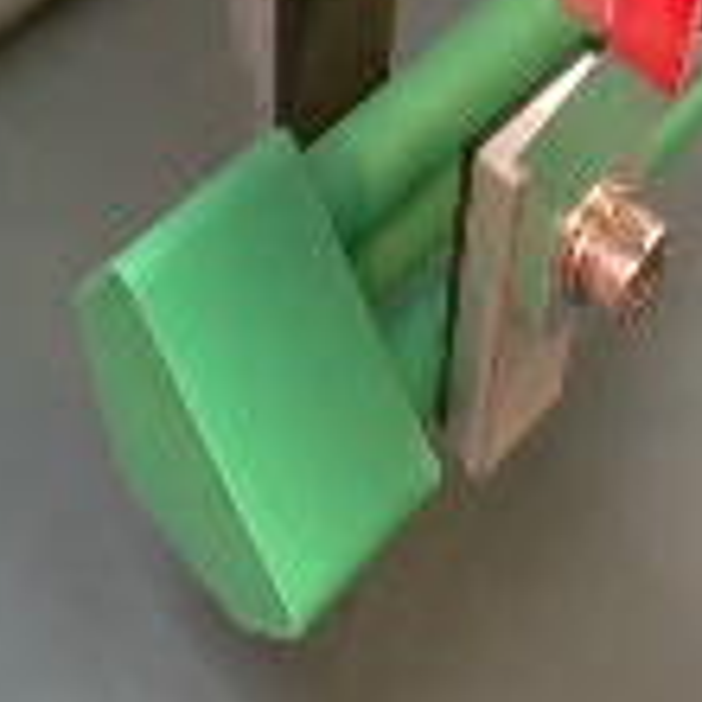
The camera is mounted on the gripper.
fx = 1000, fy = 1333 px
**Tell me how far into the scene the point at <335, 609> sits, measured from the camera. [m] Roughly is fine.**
The point at <335, 609> sits about 0.18 meters away.

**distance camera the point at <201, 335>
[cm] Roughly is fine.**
Close to 13 centimeters.

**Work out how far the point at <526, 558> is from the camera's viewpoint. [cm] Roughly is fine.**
18 centimeters or so.

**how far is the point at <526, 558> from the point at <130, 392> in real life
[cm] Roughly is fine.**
8 centimeters or so.

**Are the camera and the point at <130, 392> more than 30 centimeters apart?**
No

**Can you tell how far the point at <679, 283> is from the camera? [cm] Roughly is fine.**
The point at <679, 283> sits about 22 centimeters away.

